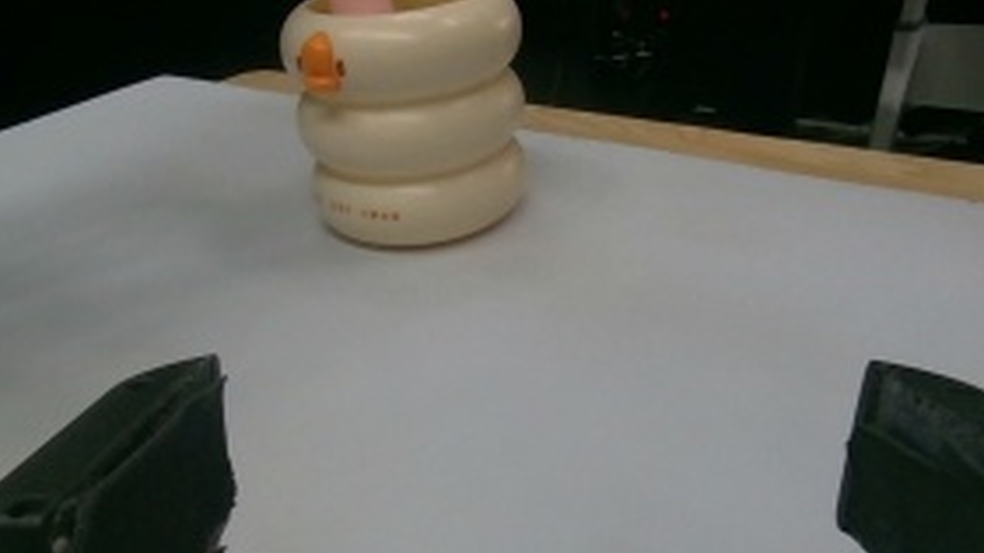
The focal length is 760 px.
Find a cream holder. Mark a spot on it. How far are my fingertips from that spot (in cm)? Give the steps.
Where the fingertips would meet: at (517, 404), depth ≈ 11.2 cm
Cream holder: at (414, 96), depth ≈ 30.2 cm
Ahead = object depth − fingertip depth = 30.2 − 11.2 = 19.0 cm
Right of the fingertips ≈ -2.6 cm
Down from the fingertips ≈ -11.1 cm
Straight-line distance = √(ahead² + right² + down²) = √(19.0² + (-2.6)² + (-11.1)²) = 22.2 cm
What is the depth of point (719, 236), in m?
0.33
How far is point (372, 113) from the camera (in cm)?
30.5
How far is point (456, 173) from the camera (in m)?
0.33
